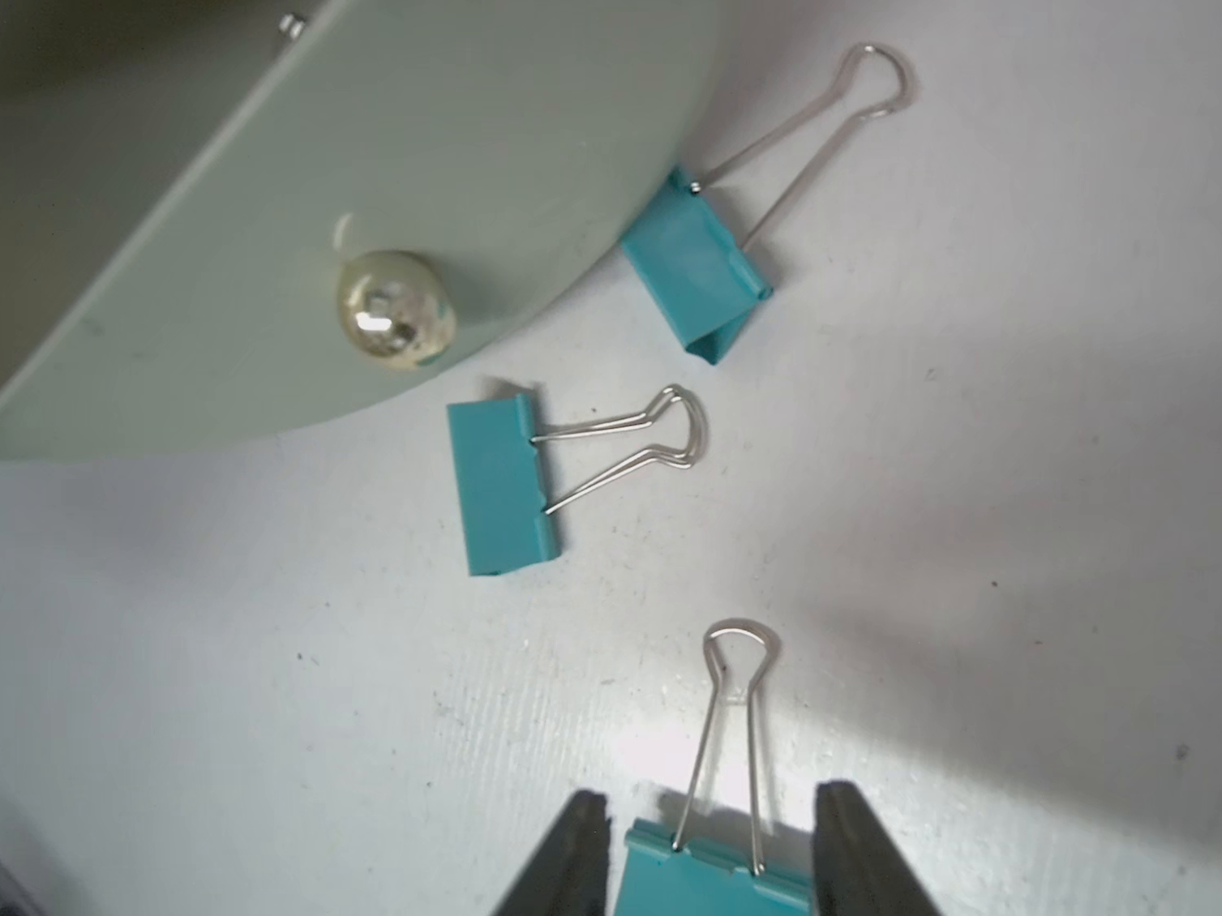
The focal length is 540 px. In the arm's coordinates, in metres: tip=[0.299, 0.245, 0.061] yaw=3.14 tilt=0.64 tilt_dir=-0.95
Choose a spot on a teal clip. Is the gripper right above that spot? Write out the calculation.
Teal clip: pixel (709, 892)
Spot straight below the gripper: (757, 720)
Offset right in the image ≈ -0.012 m
Offset up in the image ≈ -0.041 m
Image right, in the arm's axes = (cos(yaw), sin(yaw)) = (cos(3.14), sin(3.14)) = (-1.000, 0.002)
Image up, in the arm's axes = (-sin(yaw), cos(yaw)) = (-0.002, -1.000)
Move = offset right × image right + offset up × image up = -0.012 × (-1.000, 0.002) + (-0.041) × (-0.002, -1.000) = (0.012, 0.041) m
Goal = tip + move = (0.299, 0.245) + (0.012, 0.041) = (0.311, 0.286) m
Length of the move = √(0.012² + 0.041²) = 0.043 m
Lined up (within 0.02 m)? 0.043 ≥ 0.02, so no
